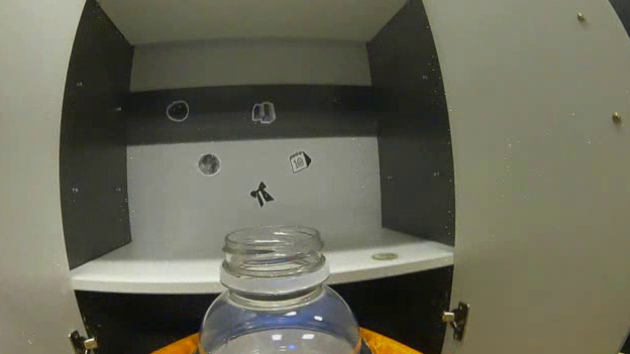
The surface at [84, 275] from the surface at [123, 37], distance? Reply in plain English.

approx 17.9 in

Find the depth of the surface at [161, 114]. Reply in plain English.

Around 20.8 in.

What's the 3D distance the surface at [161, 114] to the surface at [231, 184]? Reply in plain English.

It comes to 7.6 in.

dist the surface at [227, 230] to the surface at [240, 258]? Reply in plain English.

Close to 18.6 in.

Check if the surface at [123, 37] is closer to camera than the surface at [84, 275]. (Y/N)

N

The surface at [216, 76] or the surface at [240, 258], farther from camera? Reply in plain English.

The surface at [216, 76], I'd say.

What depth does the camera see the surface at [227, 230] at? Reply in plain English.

It's about 22.0 in away.

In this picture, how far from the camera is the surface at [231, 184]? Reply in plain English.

About 22.1 in from the camera.

